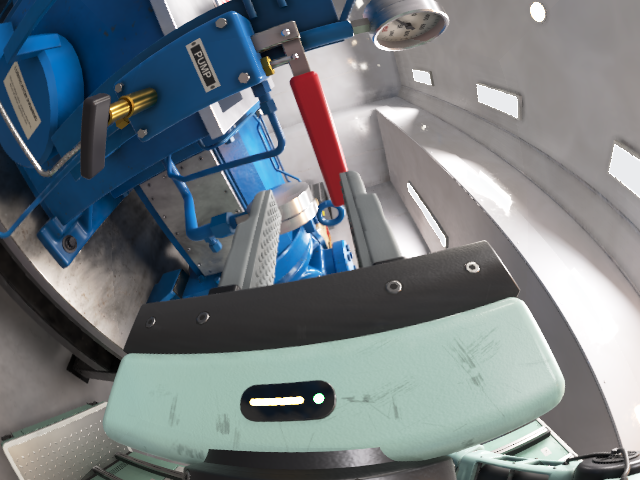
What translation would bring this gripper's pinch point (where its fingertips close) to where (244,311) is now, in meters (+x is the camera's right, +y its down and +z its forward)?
(-0.013, 0.044, -0.086)

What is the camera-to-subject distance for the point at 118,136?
0.211 meters

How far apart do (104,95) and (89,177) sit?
49 mm

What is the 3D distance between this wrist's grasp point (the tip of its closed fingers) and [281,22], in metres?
0.158

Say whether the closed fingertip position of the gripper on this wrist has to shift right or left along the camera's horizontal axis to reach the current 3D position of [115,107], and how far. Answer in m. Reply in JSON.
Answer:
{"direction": "left", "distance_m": 0.114}

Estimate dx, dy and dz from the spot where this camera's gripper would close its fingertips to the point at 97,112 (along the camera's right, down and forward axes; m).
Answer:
(-0.111, -0.042, -0.057)

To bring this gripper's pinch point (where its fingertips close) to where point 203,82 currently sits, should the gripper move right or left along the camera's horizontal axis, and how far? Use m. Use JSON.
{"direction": "left", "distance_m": 0.075}

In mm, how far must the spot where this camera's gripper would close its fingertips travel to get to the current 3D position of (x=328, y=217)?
3677

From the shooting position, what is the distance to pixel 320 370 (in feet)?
0.155

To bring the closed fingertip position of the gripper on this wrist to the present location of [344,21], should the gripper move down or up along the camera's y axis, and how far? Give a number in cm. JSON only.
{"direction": "up", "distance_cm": 14.4}

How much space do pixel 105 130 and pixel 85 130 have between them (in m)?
0.016

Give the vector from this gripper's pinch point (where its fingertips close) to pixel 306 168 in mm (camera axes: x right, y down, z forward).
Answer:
(-218, -1164, 4153)

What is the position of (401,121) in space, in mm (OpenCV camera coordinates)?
(992, -1442, 2904)

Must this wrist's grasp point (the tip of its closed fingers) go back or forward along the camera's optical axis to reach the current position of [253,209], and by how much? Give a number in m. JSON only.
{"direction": "back", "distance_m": 0.019}

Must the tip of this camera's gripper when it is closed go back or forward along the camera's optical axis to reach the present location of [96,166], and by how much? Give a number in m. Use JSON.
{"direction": "back", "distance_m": 0.036}

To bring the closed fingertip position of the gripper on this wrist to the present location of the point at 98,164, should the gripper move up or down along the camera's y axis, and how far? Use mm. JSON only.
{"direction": "up", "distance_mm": 20}

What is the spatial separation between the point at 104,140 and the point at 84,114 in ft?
0.082

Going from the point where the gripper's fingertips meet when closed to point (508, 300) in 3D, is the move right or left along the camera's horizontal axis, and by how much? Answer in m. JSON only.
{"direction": "right", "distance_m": 0.048}

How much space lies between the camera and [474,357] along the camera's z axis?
0.041 meters

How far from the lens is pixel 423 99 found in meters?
3.149
